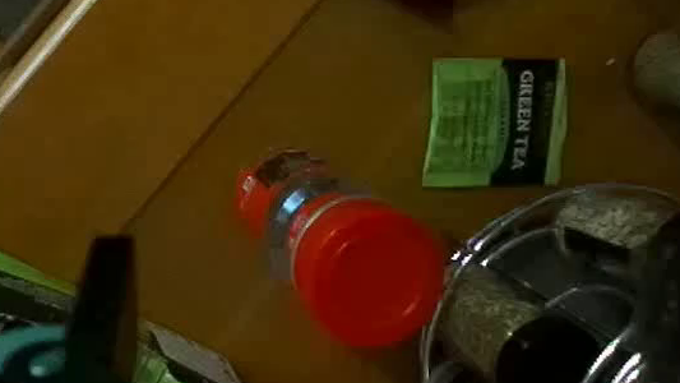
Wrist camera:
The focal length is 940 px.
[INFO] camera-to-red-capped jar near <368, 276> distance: 34.7 centimetres
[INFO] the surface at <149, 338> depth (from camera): 42.9 centimetres
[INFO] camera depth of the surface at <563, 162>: 51.7 centimetres
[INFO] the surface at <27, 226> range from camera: 43.2 centimetres
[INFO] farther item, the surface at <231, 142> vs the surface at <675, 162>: The surface at <675, 162>
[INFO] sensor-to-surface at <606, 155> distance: 52.4 centimetres
